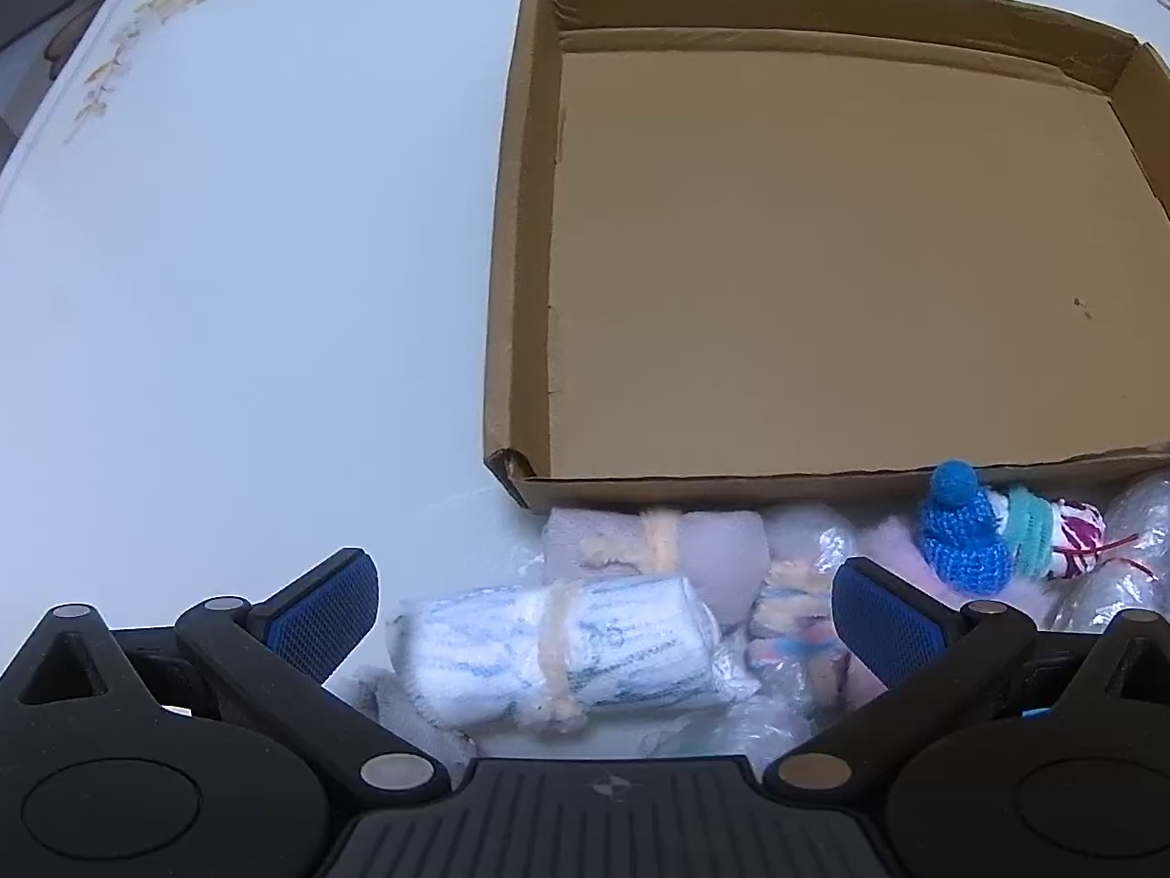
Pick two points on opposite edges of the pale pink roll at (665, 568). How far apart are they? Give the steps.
Actual size ≈ 6.2 cm
Opposite edges: (544, 566), (766, 571)
Size in pixels = √((766 − 544)² + (571 − 566)²) = 222 px
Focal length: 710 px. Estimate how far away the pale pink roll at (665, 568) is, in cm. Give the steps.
Distance from the camera = focal length × actual size / size in pixels = 710 × 6.2 / 222 = 19.8 cm
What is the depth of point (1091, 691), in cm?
6.5
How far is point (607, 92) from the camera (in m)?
0.294
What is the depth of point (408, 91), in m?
0.312
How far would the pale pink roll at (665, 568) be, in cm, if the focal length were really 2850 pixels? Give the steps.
Distance from the camera = focal length × actual size / size in pixels = 2850 × 6.2 / 222 = 79.6 cm
